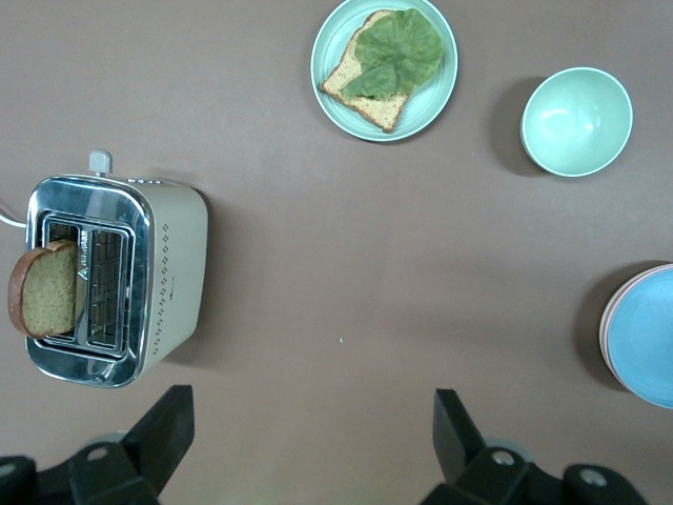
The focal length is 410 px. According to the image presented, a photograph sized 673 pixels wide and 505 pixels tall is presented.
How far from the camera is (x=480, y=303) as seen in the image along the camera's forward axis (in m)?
0.612

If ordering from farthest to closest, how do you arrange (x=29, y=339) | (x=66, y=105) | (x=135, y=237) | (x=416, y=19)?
1. (x=66, y=105)
2. (x=416, y=19)
3. (x=29, y=339)
4. (x=135, y=237)

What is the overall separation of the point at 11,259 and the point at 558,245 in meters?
0.859

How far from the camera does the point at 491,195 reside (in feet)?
1.932

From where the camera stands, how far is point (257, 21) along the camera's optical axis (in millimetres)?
581

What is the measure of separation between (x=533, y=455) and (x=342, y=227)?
0.468 metres

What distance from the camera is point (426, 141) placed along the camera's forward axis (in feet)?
1.922

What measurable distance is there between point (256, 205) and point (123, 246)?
8.22 inches

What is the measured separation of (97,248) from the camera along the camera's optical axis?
0.467 metres

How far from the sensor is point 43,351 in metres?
0.490

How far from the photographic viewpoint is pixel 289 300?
63.6cm

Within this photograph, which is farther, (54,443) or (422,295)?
(54,443)

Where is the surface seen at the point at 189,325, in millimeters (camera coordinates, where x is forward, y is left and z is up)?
(606, 224, -102)

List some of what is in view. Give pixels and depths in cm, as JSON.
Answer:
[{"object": "pink plate", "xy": [603, 327], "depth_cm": 57.5}]

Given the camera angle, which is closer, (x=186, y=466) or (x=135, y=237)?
(x=135, y=237)

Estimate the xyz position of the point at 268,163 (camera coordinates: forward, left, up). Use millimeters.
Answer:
(608, 106, 139)

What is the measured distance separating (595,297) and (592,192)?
0.506ft

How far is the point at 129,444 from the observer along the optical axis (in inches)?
4.54
